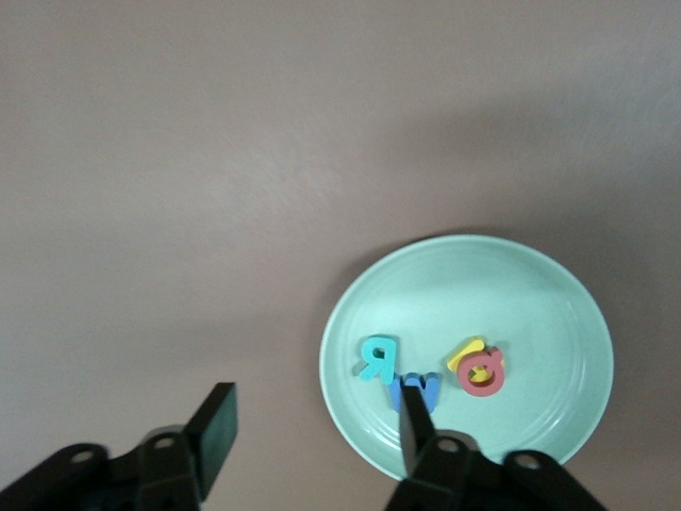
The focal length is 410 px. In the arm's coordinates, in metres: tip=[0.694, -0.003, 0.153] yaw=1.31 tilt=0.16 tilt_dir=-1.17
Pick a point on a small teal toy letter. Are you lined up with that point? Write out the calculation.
Small teal toy letter: at (379, 348)
Spot straight below the gripper: (354, 309)
Gap right in the image ~ 0.018 m
Gap up in the image ~ -0.036 m
Image right, in the arm's axes = (cos(yaw), sin(yaw)) = (cos(1.31), sin(1.31)) = (0.258, 0.966)
Image up, in the arm's axes = (-sin(yaw), cos(yaw)) = (-0.966, 0.258)
Move = gap right * image right + gap up * image up = 0.018 * (0.258, 0.966) + (-0.036) * (-0.966, 0.258) = (0.039, 0.008) m
Target = tip + move = (0.694, -0.003) + (0.039, 0.008) = (0.733, 0.005) m
Length of the move = sqrt(0.039**2 + 0.008**2) = 0.040 m
Lined up (within 0.02 m)? 0.040 >= 0.02, so no
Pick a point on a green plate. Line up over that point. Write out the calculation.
Green plate: at (441, 292)
Spot straight below the gripper: (354, 309)
Gap right in the image ~ 0.062 m
Gap up in the image ~ 0.010 m
Image right, in the arm's axes = (cos(yaw), sin(yaw)) = (cos(1.31), sin(1.31)) = (0.258, 0.966)
Image up, in the arm's axes = (-sin(yaw), cos(yaw)) = (-0.966, 0.258)
Move = gap right * image right + gap up * image up = 0.062 * (0.258, 0.966) + 0.010 * (-0.966, 0.258) = (0.006, 0.062) m
Target = tip + move = (0.694, -0.003) + (0.006, 0.062) = (0.700, 0.059) m
Length of the move = sqrt(0.006**2 + 0.062**2) = 0.062 m
Lined up before moving (within 0.02 m)? 0.062 >= 0.02, so no
